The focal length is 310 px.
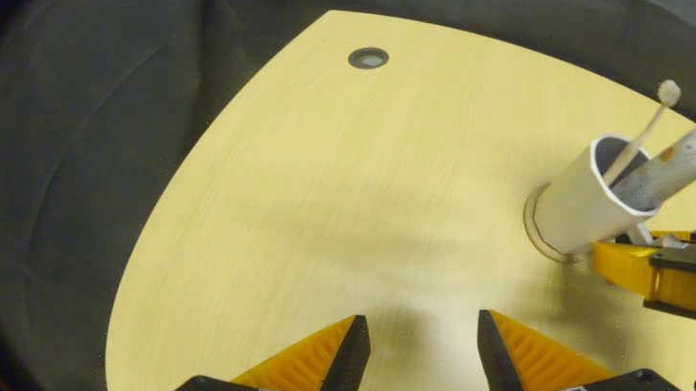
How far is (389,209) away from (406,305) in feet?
0.34

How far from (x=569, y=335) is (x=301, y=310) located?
0.25 meters

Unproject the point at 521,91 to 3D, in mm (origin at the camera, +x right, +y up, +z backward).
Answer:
(222, 158, -336)

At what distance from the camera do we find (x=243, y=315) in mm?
263

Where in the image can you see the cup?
[580,201]

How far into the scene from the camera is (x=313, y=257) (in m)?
0.28

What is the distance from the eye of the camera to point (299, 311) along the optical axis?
0.26 metres

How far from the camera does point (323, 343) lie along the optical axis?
119 mm

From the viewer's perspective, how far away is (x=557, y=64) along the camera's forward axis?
1.178 ft

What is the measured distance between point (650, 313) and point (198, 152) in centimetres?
57.6

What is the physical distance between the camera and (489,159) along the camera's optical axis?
0.982 ft

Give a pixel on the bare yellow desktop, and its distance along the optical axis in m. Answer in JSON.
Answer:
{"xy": [337, 203], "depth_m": 0.304}

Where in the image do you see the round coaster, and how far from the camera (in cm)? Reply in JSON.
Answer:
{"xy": [537, 222], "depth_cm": 24.9}

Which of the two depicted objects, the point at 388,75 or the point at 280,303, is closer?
the point at 280,303

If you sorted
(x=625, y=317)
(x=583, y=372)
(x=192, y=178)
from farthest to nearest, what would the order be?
(x=192, y=178) > (x=625, y=317) > (x=583, y=372)

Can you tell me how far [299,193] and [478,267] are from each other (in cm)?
19.3

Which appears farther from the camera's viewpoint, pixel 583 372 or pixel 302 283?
pixel 302 283

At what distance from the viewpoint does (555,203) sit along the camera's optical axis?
21.8 centimetres

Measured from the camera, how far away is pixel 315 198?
310 millimetres

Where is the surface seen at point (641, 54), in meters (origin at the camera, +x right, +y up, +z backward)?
(0.503, 0.296, -0.299)
